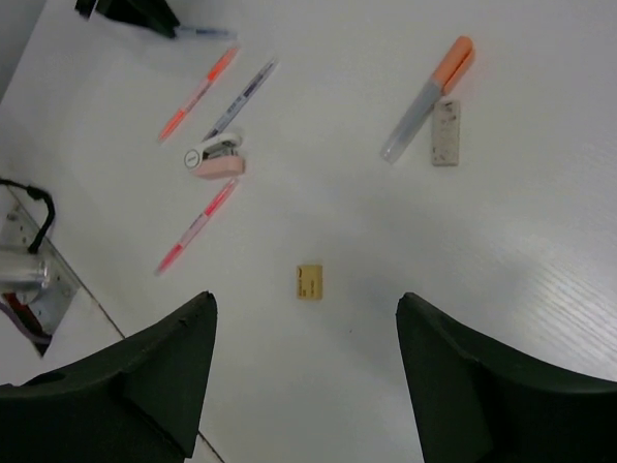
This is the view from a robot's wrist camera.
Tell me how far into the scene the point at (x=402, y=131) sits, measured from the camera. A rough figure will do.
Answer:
14 inches
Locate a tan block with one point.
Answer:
(x=310, y=281)
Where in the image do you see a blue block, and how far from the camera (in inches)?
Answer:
The camera can't see the blue block from here.
